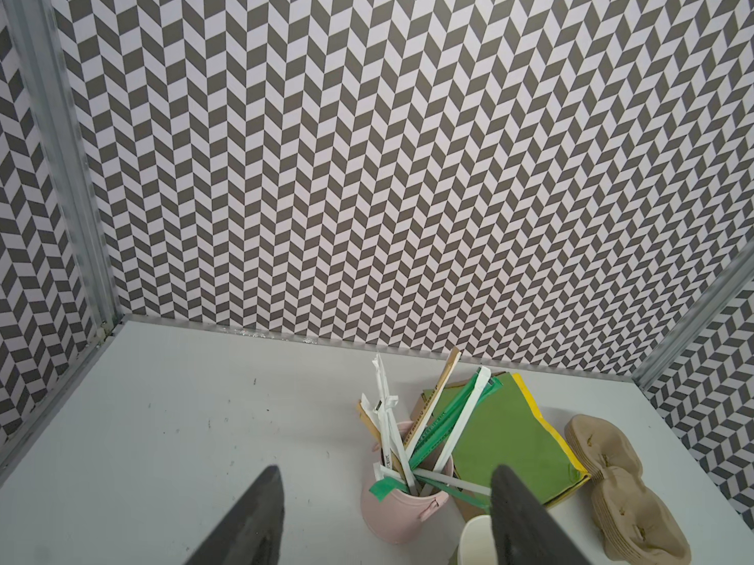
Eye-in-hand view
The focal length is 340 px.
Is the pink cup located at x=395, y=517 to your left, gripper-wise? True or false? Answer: false
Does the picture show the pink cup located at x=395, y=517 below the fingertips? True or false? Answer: True.
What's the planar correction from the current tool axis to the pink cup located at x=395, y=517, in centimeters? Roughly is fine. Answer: 3 centimetres right, then 33 centimetres down.
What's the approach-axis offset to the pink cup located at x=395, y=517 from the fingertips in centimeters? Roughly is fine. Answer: 18 centimetres.
